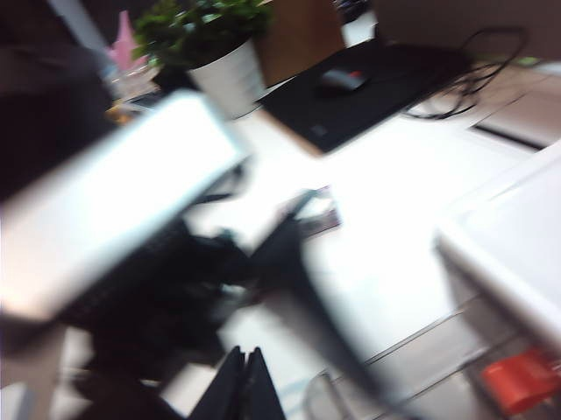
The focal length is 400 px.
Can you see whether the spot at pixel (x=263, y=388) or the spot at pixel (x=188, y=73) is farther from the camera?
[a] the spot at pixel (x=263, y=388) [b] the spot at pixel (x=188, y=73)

b

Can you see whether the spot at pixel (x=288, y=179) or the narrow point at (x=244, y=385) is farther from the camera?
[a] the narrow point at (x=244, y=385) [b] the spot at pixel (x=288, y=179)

b

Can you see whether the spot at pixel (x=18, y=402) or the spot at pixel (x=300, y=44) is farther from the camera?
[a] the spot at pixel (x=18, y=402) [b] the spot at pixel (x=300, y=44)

b

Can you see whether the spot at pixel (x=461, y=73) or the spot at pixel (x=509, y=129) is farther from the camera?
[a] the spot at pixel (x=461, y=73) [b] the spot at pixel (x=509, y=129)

a

